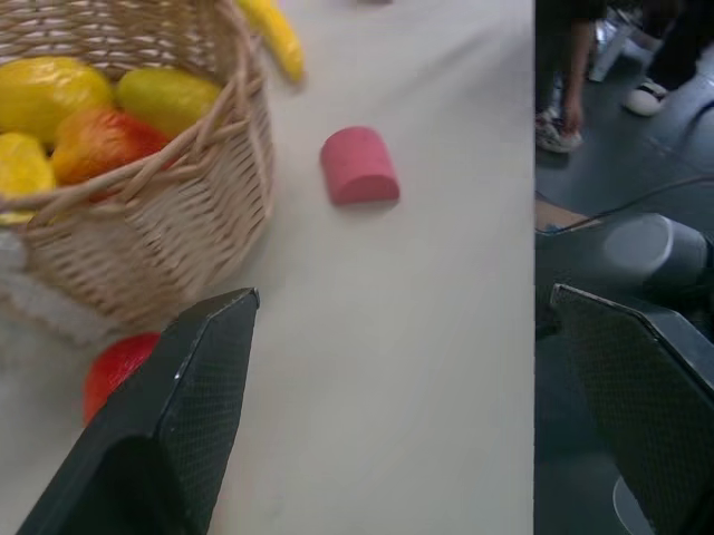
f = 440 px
Tell me which of pixel (528, 169) and pixel (58, 247) sits nearer to the lens. -> Pixel (58, 247) is closer to the camera.
how much further is pixel (146, 87) than pixel (683, 405) from the cam
Round it. -> 8 inches behind.
Looking at this photo, would you say pixel (693, 513) is nearer to the camera than pixel (464, 103)? -> Yes.
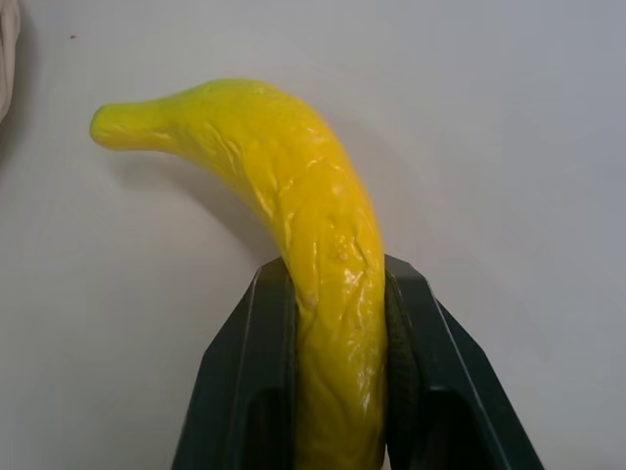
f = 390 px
Tell me which of pixel (333, 348) and pixel (209, 100) sits nearer to the lens. -> Pixel (333, 348) is closer to the camera.
Looking at this photo, would you say pixel (191, 138) is nearer to the camera than pixel (395, 424)? -> No.
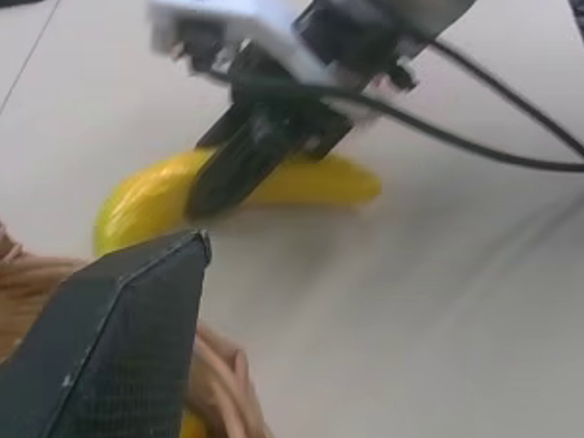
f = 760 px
Looking at this photo, would you say pixel (565, 8) is nearer to the camera than pixel (313, 257)? -> No.
